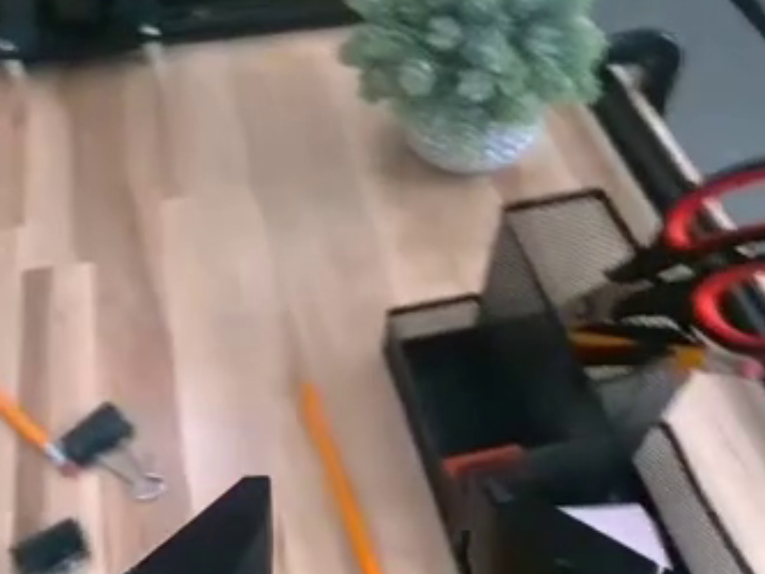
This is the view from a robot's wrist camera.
For alignment with the binder clip at pixel (95, 441), the direction of travel is left.
From the fingertips, the distance to the orange pencil at pixel (338, 485) comes to 265 mm.
To line the gripper up with the scissors at pixel (646, 290), it needs to move 128 mm right.
